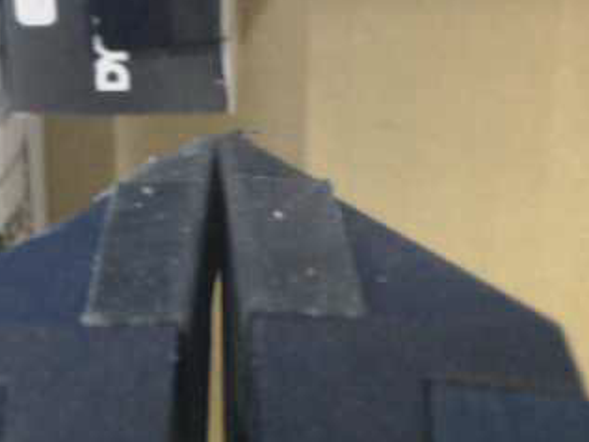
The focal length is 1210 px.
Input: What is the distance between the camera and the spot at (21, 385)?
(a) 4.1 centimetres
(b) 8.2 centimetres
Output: (b)
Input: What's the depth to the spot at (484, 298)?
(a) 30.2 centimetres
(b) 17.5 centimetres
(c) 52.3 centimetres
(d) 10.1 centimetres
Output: (d)
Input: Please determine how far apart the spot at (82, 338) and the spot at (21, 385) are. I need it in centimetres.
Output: 0.9 centimetres.
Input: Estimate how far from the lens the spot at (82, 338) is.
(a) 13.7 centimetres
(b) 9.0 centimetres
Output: (b)
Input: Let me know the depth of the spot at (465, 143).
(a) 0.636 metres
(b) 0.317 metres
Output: (b)
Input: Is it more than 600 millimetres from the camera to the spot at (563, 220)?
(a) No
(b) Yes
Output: (a)
